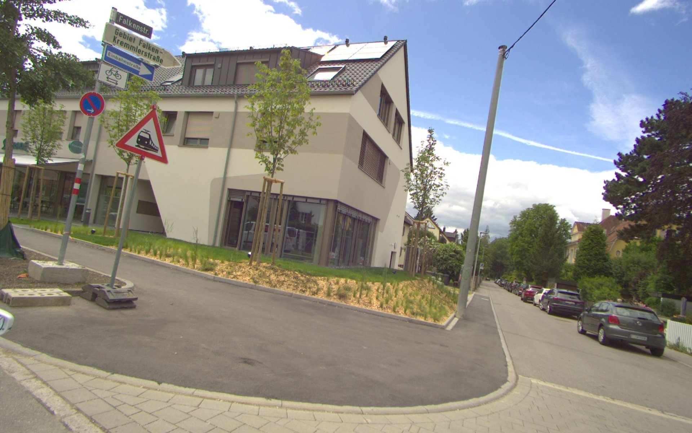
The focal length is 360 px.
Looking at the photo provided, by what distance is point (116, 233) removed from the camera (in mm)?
15054

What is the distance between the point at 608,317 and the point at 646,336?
3.46 ft

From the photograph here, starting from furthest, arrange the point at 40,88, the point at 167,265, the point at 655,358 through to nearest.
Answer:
the point at 655,358, the point at 167,265, the point at 40,88

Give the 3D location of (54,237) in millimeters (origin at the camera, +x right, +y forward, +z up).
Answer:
(-10010, 12171, -370)

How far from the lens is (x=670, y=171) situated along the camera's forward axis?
905 inches

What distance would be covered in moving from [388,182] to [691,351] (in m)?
14.6

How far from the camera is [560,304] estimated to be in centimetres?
2146

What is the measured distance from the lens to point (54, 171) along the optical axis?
21532 millimetres

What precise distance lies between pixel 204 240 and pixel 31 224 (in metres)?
7.03

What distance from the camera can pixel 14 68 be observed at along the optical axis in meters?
6.95

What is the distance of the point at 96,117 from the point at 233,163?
10.6m

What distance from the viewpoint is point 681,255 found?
1052 inches

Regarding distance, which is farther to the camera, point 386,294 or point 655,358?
point 655,358

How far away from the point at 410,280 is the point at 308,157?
254 inches

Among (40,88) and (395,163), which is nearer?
(40,88)

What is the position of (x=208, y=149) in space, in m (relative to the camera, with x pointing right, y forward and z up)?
(-6.70, 17.07, 3.53)

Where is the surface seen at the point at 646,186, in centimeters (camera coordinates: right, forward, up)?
(2513, 2987, 319)

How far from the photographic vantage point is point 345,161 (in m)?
14.7

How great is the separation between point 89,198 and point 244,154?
33.8ft

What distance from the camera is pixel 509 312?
731 inches

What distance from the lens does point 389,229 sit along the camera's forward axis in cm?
2243

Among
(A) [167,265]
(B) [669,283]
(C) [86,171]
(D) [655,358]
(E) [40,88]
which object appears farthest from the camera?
(B) [669,283]

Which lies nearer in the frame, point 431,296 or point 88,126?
point 431,296
